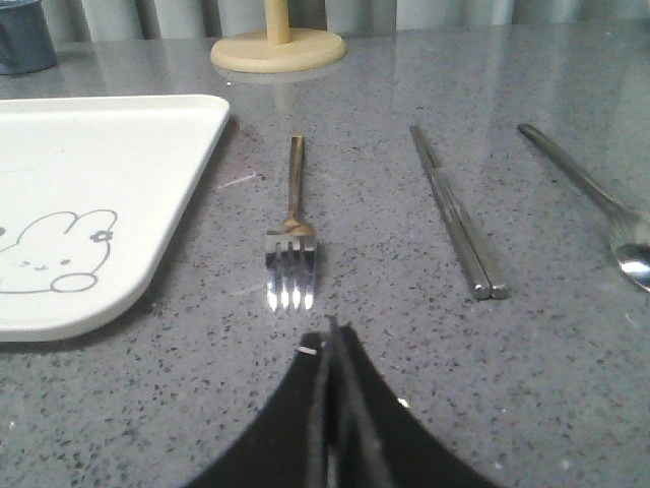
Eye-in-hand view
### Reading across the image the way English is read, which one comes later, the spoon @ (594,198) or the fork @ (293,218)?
the spoon

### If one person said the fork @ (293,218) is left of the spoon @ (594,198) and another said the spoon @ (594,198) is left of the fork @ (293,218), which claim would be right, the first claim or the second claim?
the first claim

